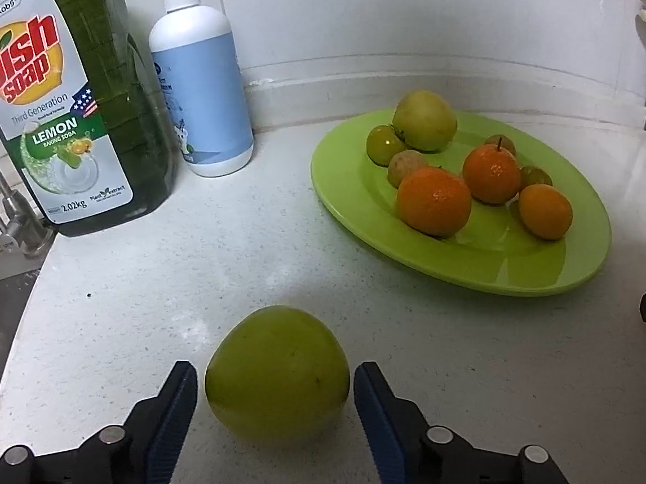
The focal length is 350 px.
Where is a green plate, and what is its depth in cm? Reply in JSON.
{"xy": [493, 254], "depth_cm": 15.9}
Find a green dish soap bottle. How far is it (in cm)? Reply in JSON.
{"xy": [58, 69], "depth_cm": 14.8}
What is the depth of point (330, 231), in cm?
20.4
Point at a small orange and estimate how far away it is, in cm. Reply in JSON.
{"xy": [434, 198], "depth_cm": 15.9}
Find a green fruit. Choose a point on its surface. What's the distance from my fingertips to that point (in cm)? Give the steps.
Where the fingertips would meet: at (274, 370), depth ≈ 13.1 cm
Green fruit: at (277, 379), depth ≈ 9.6 cm
Ahead = object depth − fingertip depth = 9.6 − 13.1 = -3.5 cm
Right of the fingertips ≈ 0.1 cm
Down from the fingertips ≈ -0.6 cm
Straight-line distance = √(ahead² + right² + down²) = √((-3.5)² + 0.1² + (-0.6)²) = 3.6 cm
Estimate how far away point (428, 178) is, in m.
0.163
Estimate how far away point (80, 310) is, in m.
0.191
